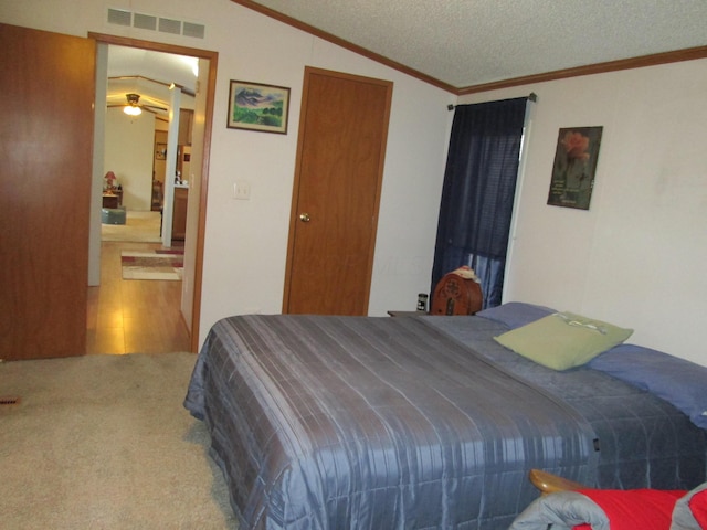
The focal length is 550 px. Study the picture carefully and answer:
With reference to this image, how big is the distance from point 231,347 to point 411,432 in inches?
39.8

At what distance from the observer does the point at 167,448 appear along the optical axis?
2.56 metres

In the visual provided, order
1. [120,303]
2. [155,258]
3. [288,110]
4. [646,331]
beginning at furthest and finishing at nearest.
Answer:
[155,258], [120,303], [288,110], [646,331]

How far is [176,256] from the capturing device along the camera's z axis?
7613mm

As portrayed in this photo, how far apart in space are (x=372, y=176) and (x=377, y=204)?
0.23 metres

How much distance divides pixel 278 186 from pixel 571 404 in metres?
2.61

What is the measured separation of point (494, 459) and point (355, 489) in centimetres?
47

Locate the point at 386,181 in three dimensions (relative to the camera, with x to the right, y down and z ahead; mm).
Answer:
(255, -653, 4277)

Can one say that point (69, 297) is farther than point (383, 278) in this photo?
No

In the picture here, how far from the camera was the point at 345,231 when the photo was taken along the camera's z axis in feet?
13.9

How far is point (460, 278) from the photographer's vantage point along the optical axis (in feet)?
12.2

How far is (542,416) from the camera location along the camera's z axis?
6.23 ft

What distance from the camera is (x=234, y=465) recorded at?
194 cm

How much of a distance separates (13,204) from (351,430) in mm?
2738

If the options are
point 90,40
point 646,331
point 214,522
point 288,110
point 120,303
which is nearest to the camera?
point 214,522

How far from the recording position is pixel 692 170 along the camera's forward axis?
2.54 meters

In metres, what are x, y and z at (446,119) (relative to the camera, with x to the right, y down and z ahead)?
(0.74, -1.16, 4.36)

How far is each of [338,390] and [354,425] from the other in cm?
25

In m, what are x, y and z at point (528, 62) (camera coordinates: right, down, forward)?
(1.07, -1.23, 3.32)

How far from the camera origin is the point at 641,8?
228 centimetres

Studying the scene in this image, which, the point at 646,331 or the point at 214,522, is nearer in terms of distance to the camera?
the point at 214,522

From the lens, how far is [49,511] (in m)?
2.04

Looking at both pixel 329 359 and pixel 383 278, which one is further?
pixel 383 278
